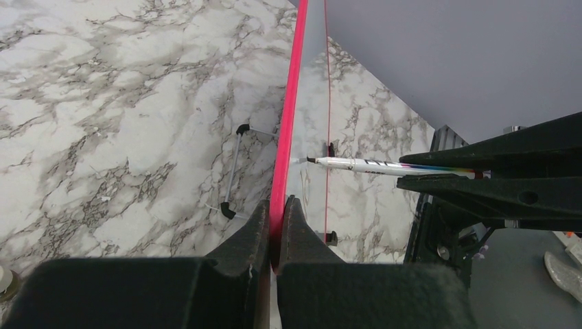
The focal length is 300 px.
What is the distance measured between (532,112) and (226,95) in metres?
0.707

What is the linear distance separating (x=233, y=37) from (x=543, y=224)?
1.822 ft

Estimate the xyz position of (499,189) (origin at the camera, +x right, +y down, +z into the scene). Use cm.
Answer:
(13.0, 1.4, 18.6)

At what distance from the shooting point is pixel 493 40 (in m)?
0.639

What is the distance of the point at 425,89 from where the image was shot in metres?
0.769

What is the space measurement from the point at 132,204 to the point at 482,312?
0.599 m

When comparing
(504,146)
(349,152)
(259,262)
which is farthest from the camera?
(349,152)

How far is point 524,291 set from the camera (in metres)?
0.619

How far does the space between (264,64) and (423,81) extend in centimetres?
43.1

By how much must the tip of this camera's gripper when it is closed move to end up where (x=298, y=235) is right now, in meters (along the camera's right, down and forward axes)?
(0.009, 0.003, -0.054)

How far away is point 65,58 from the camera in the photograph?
15.31 inches

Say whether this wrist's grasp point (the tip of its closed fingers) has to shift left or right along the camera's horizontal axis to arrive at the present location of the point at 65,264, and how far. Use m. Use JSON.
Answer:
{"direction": "left", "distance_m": 0.019}

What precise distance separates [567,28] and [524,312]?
0.565 meters

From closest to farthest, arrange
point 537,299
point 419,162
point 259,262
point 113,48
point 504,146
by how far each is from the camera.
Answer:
point 259,262 < point 504,146 < point 419,162 < point 113,48 < point 537,299

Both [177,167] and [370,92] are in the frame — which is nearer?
[177,167]

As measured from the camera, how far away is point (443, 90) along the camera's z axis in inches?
29.58

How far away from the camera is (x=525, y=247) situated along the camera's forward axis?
706 mm

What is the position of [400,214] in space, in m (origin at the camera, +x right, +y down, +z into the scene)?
(0.200, 0.088, 0.556)

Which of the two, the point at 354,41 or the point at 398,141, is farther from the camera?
the point at 354,41

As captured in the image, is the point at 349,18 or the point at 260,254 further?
the point at 349,18

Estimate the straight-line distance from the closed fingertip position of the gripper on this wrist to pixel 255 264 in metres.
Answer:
0.077

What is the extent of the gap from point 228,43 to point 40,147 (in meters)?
0.351

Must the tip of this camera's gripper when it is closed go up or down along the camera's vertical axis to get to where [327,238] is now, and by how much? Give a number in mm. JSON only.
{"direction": "down", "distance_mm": 88}

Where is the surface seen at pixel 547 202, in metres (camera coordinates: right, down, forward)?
(0.145, 0.020, 0.168)

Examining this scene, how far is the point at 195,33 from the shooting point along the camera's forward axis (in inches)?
20.79

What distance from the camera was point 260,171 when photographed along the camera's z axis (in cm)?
45.2

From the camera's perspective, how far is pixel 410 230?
1.797 feet
